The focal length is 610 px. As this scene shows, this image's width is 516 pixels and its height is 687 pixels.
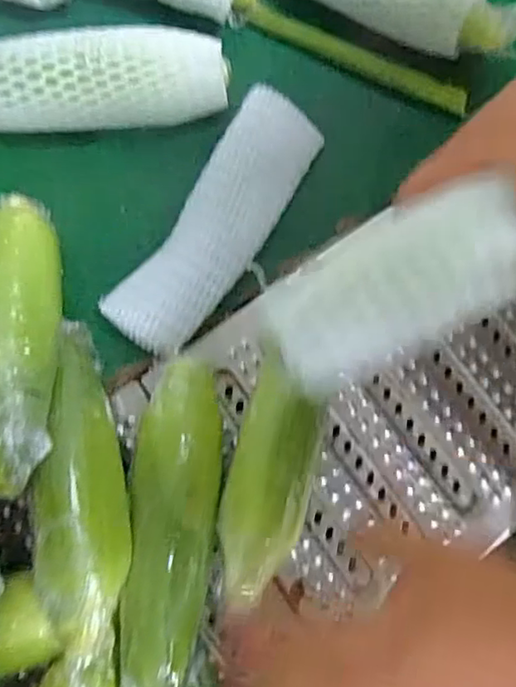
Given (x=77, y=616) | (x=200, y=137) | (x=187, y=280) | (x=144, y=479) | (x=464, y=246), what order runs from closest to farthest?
(x=464, y=246) < (x=77, y=616) < (x=144, y=479) < (x=187, y=280) < (x=200, y=137)

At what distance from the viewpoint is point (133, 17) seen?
52.2cm

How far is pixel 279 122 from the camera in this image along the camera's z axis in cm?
46.6

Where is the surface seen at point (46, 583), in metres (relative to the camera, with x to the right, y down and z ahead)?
(-0.118, 0.134, 0.345)

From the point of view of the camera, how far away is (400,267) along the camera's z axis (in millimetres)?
299

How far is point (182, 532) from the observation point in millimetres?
383

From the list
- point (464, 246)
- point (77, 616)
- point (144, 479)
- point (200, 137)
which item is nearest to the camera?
point (464, 246)

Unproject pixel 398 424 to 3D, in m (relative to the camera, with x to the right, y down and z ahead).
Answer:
(0.105, 0.060, 0.451)

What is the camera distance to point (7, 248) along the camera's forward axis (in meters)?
0.416

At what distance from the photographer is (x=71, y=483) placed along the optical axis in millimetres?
357

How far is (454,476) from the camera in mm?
446

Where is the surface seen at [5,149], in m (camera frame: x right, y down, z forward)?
(-0.204, -0.157, 0.490)

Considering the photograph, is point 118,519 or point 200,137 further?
point 200,137

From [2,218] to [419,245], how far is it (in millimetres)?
296

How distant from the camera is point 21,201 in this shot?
1.508 ft

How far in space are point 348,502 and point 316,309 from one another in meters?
0.205

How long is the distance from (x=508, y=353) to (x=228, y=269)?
0.732ft

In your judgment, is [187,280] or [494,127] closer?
[494,127]

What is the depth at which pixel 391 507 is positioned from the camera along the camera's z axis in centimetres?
44.6

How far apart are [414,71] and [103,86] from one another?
25.3 cm

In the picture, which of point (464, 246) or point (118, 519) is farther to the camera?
point (118, 519)

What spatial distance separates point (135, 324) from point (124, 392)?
0.057m

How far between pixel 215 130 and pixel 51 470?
0.961 ft
